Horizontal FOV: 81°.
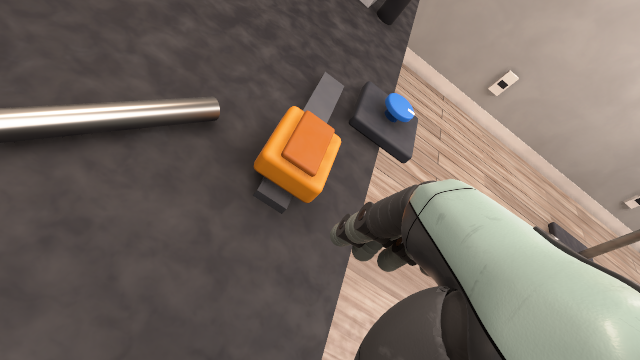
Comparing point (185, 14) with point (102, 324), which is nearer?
point (102, 324)

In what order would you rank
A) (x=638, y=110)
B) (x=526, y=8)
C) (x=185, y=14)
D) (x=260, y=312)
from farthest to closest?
1. (x=638, y=110)
2. (x=526, y=8)
3. (x=185, y=14)
4. (x=260, y=312)

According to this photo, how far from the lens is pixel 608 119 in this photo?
291.3 centimetres

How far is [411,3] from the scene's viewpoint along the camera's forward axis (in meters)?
1.334

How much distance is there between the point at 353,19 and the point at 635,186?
11.432ft

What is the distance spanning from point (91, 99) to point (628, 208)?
4.273m

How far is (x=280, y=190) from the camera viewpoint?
546 mm

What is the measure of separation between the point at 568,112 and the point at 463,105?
79.0cm

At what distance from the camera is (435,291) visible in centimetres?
9.7

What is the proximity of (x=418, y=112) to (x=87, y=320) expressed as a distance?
2.658 m

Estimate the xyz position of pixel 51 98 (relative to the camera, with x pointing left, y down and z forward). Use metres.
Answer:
(0.325, -0.099, 0.452)

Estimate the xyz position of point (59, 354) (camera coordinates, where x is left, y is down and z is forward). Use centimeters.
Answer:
(23.3, 15.6, 33.4)

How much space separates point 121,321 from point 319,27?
0.751 metres

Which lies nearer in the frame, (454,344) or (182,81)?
(454,344)

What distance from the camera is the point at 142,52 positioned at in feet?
1.849

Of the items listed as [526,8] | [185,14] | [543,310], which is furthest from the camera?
[526,8]

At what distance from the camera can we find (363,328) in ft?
5.016

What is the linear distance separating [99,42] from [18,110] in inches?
7.40

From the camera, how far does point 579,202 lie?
3490 millimetres

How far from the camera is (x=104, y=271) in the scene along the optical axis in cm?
38.6

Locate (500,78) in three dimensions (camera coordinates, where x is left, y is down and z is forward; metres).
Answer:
(-1.407, -0.791, 2.905)

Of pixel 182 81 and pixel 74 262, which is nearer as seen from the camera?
pixel 74 262

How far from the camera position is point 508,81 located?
290.1 centimetres
